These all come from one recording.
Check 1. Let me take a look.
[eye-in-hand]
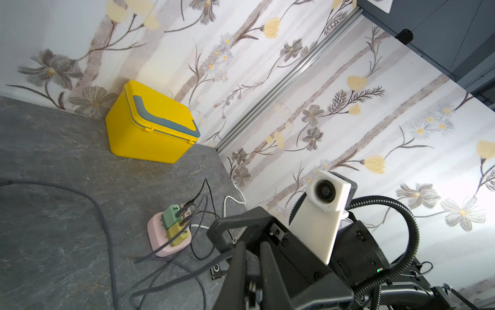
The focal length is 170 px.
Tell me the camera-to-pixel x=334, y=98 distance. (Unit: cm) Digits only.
81.3
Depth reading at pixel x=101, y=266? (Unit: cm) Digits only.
32.7
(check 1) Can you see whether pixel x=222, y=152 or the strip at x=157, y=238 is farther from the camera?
pixel x=222, y=152
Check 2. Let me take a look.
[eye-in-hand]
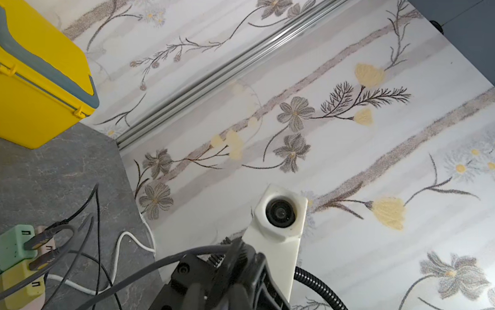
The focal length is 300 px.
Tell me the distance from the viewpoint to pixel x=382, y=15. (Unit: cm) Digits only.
91.3
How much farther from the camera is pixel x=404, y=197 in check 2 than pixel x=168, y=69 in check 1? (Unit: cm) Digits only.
24.3
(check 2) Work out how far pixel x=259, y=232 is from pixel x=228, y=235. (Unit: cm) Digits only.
68.1
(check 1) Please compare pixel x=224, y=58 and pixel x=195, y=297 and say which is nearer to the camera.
pixel x=195, y=297
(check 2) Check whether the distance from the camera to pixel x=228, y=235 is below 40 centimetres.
No.
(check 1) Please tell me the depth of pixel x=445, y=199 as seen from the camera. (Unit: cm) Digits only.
61.1
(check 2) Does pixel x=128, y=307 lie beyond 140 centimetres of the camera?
No.
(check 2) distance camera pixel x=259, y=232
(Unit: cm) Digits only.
21.8
